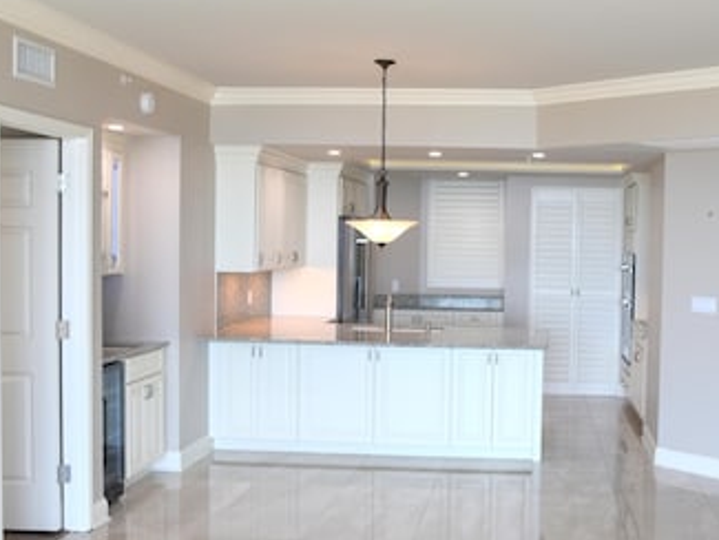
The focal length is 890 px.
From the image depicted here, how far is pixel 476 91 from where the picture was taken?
602cm

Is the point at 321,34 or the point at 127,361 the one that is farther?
the point at 127,361

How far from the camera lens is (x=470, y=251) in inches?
366

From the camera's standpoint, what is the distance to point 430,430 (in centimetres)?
618

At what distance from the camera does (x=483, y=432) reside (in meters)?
6.12

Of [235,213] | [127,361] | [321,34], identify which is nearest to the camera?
[321,34]

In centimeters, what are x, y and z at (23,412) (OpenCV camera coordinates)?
(-169, 73, 485)

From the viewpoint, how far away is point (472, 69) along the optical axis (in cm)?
527

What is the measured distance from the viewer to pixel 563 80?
553 centimetres

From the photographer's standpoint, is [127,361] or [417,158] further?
[417,158]

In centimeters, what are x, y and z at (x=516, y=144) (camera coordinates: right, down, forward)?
(110, -87, 611)

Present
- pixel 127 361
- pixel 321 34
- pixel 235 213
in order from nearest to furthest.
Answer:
pixel 321 34 → pixel 127 361 → pixel 235 213

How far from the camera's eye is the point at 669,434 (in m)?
5.90

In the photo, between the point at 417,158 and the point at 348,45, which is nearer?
the point at 348,45

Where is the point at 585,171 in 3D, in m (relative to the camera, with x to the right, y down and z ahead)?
(2.22, -0.97, 8.51)

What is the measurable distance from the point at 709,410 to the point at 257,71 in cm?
366

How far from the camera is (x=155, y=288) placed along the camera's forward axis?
602 centimetres

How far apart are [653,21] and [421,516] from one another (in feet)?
9.48

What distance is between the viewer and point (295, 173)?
737 centimetres

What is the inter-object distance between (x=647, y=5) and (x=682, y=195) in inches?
92.4

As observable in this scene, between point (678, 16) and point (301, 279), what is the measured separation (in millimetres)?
4587

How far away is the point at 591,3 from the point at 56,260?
2.93m

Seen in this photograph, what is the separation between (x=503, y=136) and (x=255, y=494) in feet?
9.41
